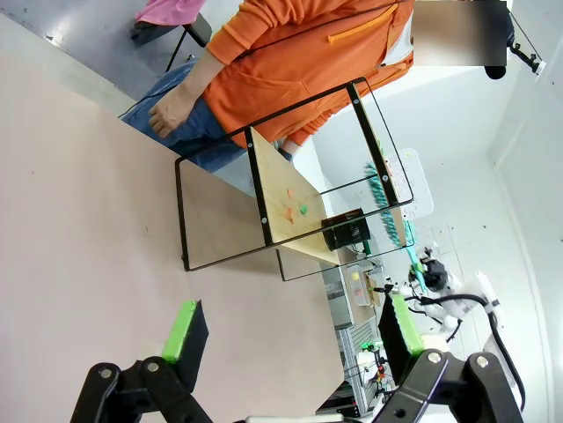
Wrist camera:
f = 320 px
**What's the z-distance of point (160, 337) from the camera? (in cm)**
About 40cm.

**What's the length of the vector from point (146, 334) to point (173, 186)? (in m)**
About 0.29m.

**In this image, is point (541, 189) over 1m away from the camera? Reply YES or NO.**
YES.

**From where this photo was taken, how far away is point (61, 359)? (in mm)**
About 253mm.

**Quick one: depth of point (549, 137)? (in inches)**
About 95in.

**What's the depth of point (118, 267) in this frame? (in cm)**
About 38cm.

